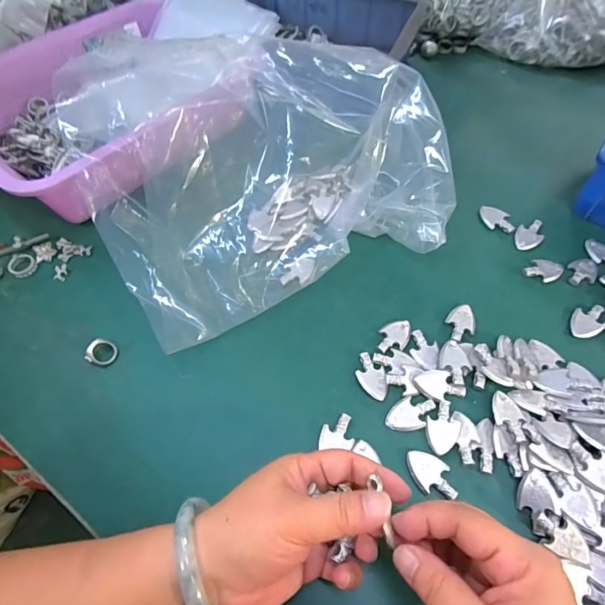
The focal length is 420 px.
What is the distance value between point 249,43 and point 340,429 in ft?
1.326

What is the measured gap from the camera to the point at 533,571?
7.67 inches

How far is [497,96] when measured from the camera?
0.554 m

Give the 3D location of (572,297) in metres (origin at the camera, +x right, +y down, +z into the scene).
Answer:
(0.248, -0.005, 0.385)

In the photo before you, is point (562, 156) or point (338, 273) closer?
point (338, 273)

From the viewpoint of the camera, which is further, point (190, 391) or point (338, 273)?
point (338, 273)

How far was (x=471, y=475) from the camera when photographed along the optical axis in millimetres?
304

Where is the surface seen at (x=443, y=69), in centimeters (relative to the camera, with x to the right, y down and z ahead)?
(19.5, -32.3, 58.0)

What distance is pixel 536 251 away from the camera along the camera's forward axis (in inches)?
16.17

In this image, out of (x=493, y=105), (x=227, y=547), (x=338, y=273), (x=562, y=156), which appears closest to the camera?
(x=227, y=547)

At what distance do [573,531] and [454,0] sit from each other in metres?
0.630

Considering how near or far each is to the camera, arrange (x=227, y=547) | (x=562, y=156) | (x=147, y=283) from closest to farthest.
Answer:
(x=227, y=547) → (x=147, y=283) → (x=562, y=156)

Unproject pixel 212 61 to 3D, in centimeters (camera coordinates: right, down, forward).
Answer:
(-8.1, -21.6, 37.4)

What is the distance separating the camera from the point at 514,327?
0.370 m

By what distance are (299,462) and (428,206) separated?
10.79 inches

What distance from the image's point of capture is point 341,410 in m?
0.327

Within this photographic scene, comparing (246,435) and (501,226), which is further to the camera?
(501,226)

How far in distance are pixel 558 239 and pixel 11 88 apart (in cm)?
60.7

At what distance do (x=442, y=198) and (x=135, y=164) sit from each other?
0.290 meters

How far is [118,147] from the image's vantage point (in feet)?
1.205

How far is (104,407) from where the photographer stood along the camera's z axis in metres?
0.331

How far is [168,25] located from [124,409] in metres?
0.469

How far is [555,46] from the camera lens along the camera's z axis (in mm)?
556
